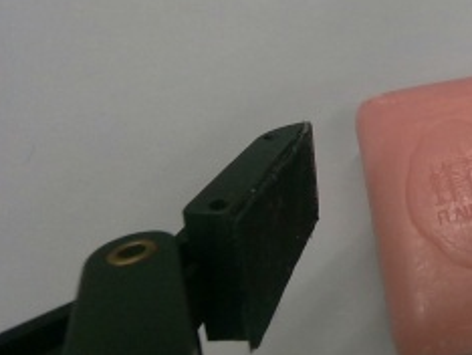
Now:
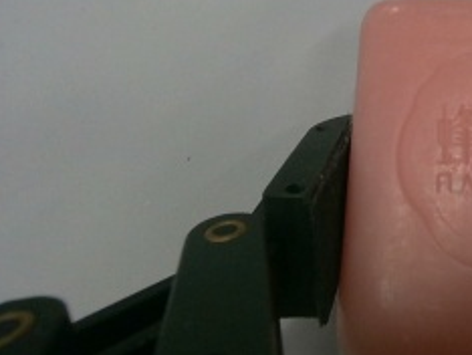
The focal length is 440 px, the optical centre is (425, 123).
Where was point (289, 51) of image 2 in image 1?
[318, 114]
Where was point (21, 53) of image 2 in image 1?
[116, 120]
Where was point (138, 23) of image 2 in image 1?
[203, 95]
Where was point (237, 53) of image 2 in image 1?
[278, 116]
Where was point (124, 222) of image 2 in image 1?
hidden
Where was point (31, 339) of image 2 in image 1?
on the gripper
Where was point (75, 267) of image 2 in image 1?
hidden
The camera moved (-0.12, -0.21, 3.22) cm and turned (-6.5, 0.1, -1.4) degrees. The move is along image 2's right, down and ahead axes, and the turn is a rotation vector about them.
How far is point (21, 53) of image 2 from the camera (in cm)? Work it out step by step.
Match in image 1: (116, 120)
Lens distortion: too large to triangulate
Estimated depth ≈ 12.1 cm
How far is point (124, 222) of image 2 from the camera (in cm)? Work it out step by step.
Match in image 1: hidden, so can't triangulate
Estimated depth ≈ 10.4 cm
